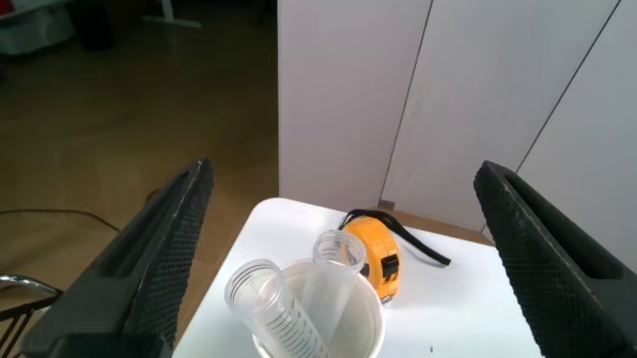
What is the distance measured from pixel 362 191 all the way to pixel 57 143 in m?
1.460

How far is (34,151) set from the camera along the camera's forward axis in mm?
1554

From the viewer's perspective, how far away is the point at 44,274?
111.1 centimetres

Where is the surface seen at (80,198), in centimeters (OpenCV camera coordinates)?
(-96.0, 7.8, 136.2)

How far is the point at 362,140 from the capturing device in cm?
109.8

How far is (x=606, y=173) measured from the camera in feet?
2.919

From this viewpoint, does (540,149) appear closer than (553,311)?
No

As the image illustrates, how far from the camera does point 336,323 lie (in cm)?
21.5

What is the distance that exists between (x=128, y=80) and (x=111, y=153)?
0.705m

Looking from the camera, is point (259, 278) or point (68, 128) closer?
point (259, 278)

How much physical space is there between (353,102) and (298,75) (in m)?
0.187

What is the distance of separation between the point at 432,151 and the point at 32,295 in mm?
1337

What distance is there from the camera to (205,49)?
2424 millimetres

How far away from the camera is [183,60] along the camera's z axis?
2283mm

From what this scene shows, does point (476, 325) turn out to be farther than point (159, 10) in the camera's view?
No

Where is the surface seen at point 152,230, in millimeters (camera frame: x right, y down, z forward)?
(-41, 13, 84)

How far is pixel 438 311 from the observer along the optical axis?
0.306 m

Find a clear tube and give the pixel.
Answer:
[323, 333]
